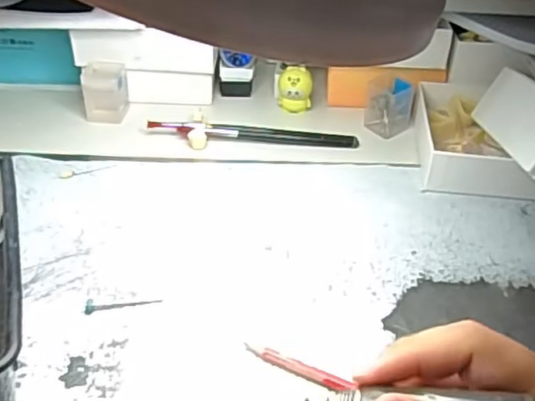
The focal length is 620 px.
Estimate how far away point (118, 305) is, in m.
0.403
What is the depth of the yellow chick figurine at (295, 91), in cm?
60.9
